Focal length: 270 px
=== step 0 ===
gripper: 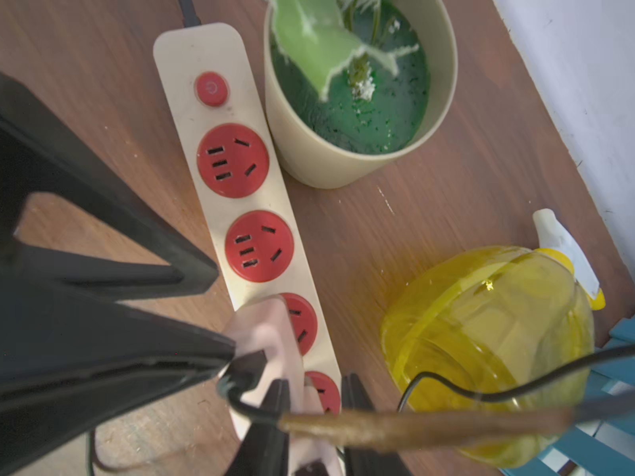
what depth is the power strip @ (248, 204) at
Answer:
5.8 in
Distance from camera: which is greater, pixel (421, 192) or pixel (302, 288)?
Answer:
Pixel (421, 192)
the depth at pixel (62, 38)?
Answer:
6.0 in
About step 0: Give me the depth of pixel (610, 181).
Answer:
9.6 in
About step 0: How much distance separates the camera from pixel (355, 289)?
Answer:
7.7 in
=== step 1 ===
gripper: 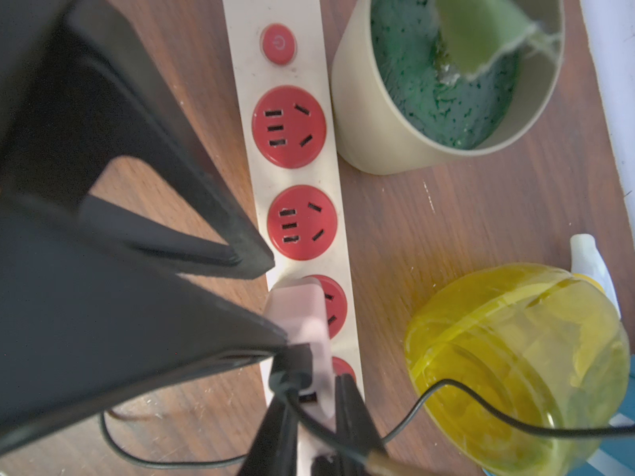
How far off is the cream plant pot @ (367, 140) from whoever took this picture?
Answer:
5.2 in
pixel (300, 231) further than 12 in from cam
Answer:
Nope
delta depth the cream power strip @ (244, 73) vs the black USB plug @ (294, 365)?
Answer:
1.8 in
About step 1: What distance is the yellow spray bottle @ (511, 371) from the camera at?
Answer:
4.6 in
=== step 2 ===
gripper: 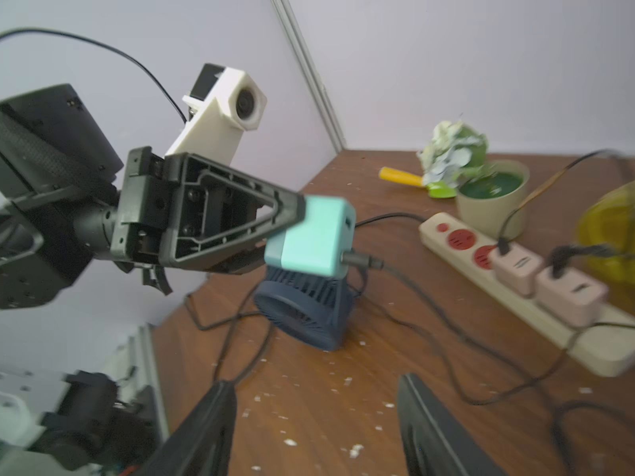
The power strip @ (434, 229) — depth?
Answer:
15.8 in
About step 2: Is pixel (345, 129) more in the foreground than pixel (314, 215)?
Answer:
Nope
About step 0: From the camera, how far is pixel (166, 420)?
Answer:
6.4 in
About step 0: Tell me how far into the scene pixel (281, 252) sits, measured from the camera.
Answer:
6.0 in
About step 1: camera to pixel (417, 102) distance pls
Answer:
4.7 in
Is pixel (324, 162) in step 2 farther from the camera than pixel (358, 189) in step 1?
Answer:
Yep
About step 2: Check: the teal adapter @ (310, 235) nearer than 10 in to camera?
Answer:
Yep
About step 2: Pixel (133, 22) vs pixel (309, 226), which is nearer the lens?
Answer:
Pixel (309, 226)
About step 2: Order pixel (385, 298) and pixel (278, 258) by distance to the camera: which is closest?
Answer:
Pixel (278, 258)
